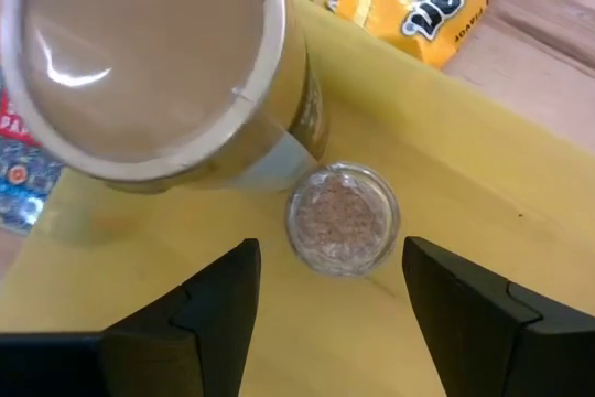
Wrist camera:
> If this photo is mirrored horizontally, which side of the ramen pack near [425, 27] will the tan-lidded jar near [164, 88] be on, left or right?
right
> In a mirrored, selfie-style preview of this shot, which way from the ramen pack near [425, 27] is the tan-lidded jar near [164, 88]: right or left?
right
> In which direction, right or left, would the yellow tray near [511, 197] travel across the frame if it were brought toward the middle?
left
> If you stood in front of the camera looking at it, would the yellow tray near [511, 197] be on your right?
no
